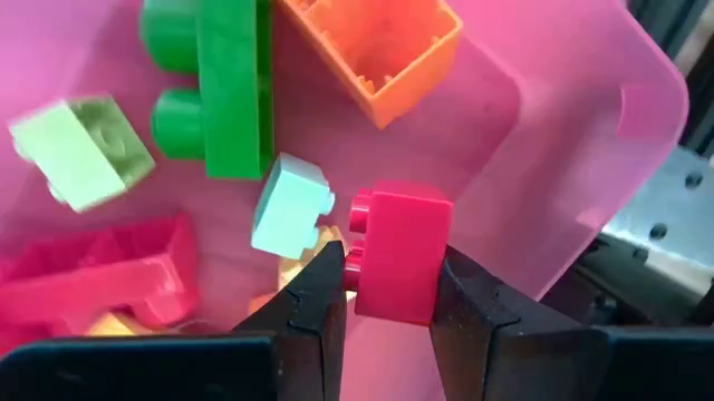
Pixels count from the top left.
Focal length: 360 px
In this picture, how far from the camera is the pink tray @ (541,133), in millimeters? 175
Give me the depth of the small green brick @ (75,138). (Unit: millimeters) 113
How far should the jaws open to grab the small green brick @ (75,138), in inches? 1.4
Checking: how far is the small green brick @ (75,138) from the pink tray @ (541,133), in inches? 7.5
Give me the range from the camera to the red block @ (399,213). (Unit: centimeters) 8.9
